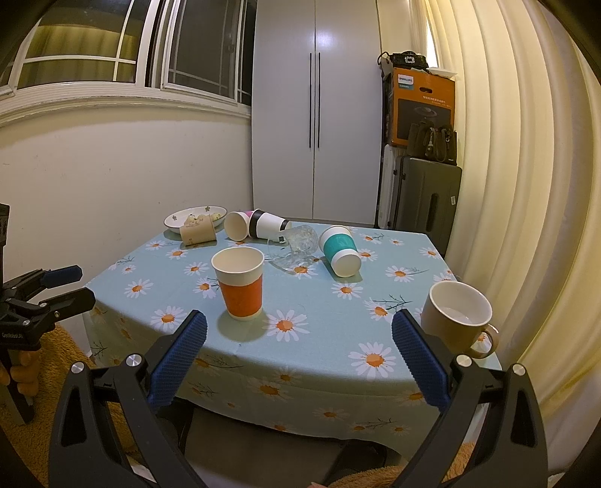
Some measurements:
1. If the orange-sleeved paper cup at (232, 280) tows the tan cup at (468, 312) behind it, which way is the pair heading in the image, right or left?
left
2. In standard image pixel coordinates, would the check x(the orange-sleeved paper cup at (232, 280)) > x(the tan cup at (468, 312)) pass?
no
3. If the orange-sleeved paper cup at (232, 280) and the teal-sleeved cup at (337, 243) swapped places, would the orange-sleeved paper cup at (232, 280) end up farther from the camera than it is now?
yes
